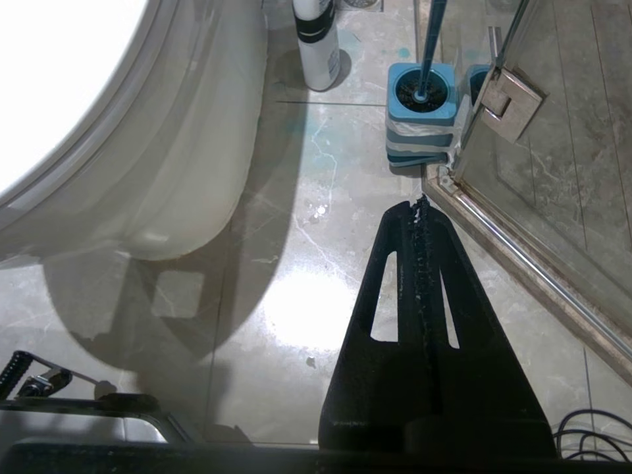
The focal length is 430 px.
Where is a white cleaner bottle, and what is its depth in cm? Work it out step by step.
Pixel: (317, 39)
Edges: (299, 46), (338, 43)
Size in the image = √((338 − 299)² + (46 − 43)²) = 39 px
True size ≈ 6.9 cm
Distance from the camera = focal length × true size / size in the image = 430 × 6.9 / 39 = 76.1 cm
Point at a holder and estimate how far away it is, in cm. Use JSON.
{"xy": [422, 99], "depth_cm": 62.8}
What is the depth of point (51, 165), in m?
0.278
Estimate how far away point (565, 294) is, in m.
0.626
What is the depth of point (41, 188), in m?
0.282
